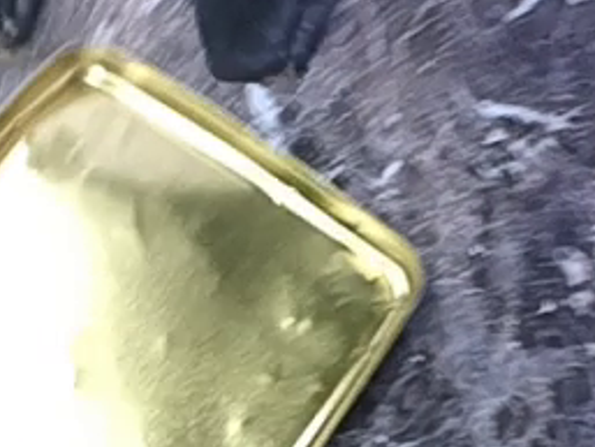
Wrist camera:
Depth reading at point (311,431)? In cm, please. Leave out the unit. -> 26.7
Looking at this photo, is point (103,244) or point (278,19) farther from where the picture was taken? -> point (103,244)
What distance is point (241,114) from the camera at? In cm, please. Leave out the unit. -> 31.8
Say how much deeper point (526,290) sits than point (304,35). In cm, please. Leave out the unit. -> 19.7
Distance of point (566,355) from the lens? In cm, please. Leave out the unit. -> 28.7
Straight-line distance, point (241,114) to point (566,355)? In cm, please. Leave out the unit. -> 15.9
